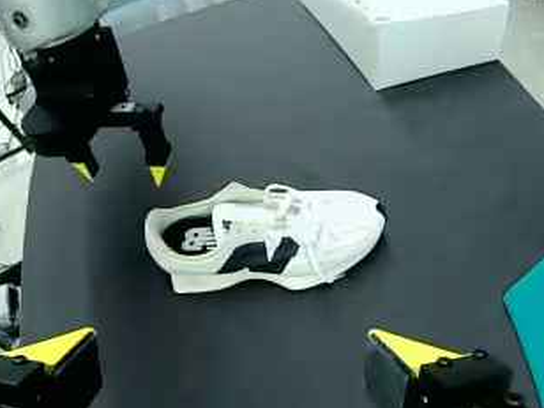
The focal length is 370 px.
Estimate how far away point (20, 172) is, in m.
1.928
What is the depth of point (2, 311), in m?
0.997
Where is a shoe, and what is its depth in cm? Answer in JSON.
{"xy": [260, 234], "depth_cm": 40.5}
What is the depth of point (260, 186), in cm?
54.2
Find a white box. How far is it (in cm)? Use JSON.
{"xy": [401, 6], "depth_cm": 65.3}
